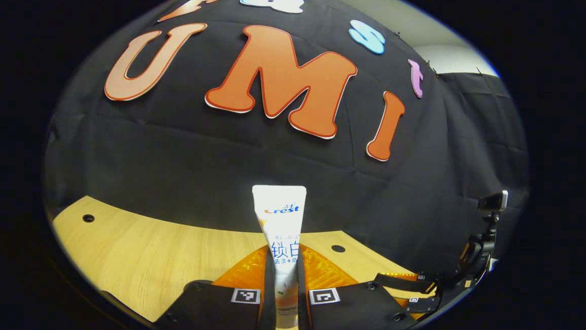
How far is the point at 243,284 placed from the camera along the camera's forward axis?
2.57 inches

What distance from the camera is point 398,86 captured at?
52.8cm

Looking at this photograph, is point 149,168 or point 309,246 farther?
point 309,246

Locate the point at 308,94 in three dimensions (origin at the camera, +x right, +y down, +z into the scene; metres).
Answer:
(0.045, -0.216, 0.400)

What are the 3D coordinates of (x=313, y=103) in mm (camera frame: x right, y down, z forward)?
(59, -192, 414)

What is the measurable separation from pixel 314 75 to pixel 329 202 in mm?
480

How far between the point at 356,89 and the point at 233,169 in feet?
1.56

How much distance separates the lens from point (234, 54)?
0.30m

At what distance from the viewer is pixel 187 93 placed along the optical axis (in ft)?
0.95

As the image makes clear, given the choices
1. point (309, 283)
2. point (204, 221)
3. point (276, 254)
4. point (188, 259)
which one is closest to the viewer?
point (309, 283)

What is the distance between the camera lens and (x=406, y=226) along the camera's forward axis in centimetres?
62.1

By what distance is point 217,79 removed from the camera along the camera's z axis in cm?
30.8

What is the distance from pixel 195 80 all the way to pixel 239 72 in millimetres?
111

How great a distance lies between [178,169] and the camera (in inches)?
13.33

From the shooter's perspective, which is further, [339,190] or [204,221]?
[339,190]

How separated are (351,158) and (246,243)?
477 mm

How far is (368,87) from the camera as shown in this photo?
472mm

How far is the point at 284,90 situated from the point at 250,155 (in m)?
0.21

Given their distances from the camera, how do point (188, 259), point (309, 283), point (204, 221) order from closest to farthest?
1. point (309, 283)
2. point (188, 259)
3. point (204, 221)

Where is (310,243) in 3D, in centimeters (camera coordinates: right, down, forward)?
(6.8, 32.0, 52.1)

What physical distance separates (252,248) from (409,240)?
76.6 centimetres

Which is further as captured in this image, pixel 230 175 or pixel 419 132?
pixel 419 132

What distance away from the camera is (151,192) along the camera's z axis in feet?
1.05
